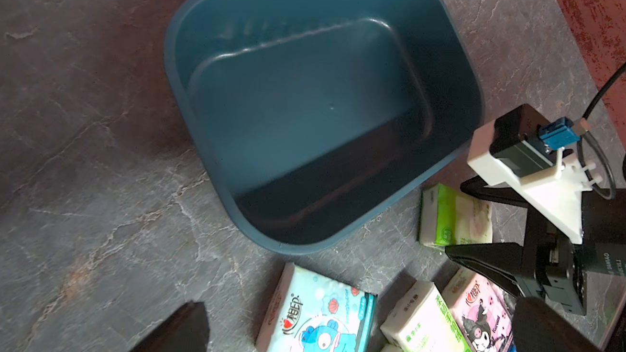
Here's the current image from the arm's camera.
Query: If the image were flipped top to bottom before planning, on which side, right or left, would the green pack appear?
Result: right
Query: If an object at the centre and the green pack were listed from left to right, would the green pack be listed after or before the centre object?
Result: after
